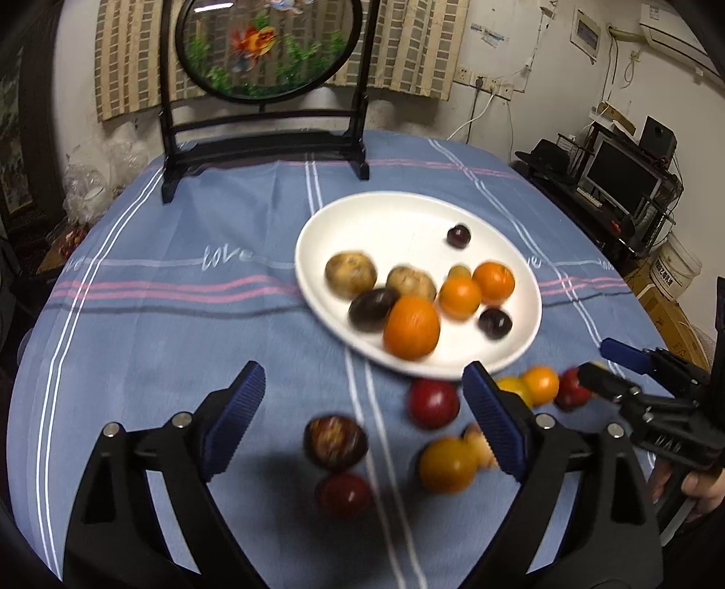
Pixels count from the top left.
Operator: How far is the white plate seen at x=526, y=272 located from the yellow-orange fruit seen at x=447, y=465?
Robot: about 23.3 cm
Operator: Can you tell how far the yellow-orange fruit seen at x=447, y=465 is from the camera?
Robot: about 13.9 cm
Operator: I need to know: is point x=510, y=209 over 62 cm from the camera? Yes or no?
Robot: no
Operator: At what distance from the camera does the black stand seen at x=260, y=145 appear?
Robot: about 41.7 cm
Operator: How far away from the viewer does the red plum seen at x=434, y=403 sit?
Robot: about 16.8 cm
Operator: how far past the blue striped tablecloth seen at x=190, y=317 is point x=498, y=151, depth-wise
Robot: about 96.1 cm
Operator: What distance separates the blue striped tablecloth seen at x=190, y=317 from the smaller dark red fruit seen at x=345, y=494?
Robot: about 19.4 cm
